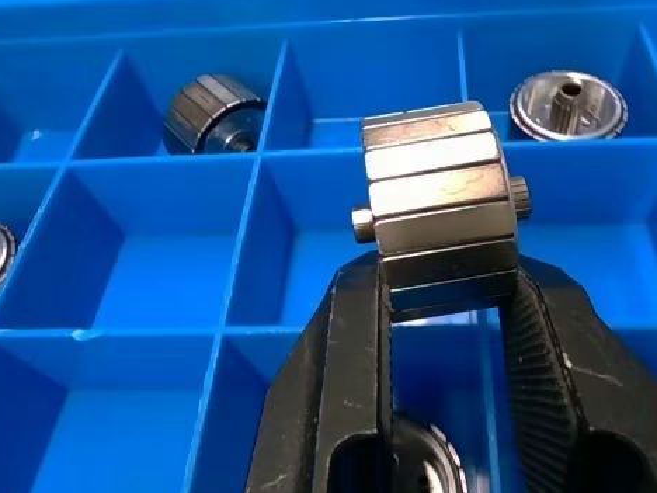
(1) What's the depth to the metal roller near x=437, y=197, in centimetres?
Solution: Its depth is about 8.6 cm.
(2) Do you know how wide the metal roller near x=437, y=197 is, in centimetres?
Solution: Best guess: 3.0 cm.
